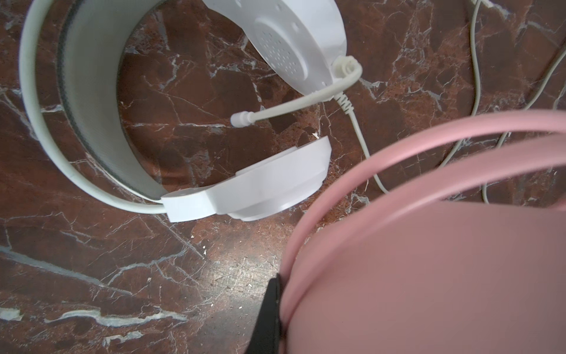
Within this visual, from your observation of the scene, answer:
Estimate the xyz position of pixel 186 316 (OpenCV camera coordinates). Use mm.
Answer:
(-102, 140, 212)

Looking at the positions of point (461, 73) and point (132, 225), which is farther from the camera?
point (461, 73)

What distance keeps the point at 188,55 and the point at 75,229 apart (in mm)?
185

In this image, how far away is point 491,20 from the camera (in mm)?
236

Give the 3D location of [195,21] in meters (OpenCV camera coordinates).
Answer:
(-0.080, -0.134, 0.183)

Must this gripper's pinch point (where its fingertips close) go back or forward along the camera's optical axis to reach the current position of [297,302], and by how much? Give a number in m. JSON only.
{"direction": "back", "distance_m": 0.026}

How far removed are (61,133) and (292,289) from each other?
0.236 metres

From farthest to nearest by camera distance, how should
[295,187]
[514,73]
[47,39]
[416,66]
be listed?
[514,73] → [416,66] → [47,39] → [295,187]

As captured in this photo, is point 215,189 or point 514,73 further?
point 514,73

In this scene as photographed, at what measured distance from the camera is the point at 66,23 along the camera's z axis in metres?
0.131

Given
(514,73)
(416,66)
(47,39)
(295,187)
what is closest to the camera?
(295,187)

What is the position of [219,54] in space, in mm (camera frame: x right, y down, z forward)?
(-60, -109, 190)

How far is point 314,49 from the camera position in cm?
11.6

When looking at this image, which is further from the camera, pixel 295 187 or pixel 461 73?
pixel 461 73

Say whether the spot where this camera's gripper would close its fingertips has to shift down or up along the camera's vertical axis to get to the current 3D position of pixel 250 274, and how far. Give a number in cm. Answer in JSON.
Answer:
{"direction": "down", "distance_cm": 5.0}

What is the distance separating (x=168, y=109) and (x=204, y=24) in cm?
8.1

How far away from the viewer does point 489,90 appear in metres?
0.246

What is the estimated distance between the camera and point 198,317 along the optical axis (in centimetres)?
21.4

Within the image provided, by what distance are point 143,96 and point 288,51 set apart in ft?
0.460

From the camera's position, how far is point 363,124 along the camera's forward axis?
223 millimetres

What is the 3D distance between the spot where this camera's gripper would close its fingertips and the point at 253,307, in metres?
0.159

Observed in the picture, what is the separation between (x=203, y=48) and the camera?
18.7cm

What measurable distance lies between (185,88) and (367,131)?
0.194 meters

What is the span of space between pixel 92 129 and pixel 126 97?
4.9 cm

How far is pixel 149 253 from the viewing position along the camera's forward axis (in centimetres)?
19.9

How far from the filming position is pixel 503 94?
25.0cm

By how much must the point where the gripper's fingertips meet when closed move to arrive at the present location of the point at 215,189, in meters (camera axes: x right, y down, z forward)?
(-0.040, -0.043, 0.028)
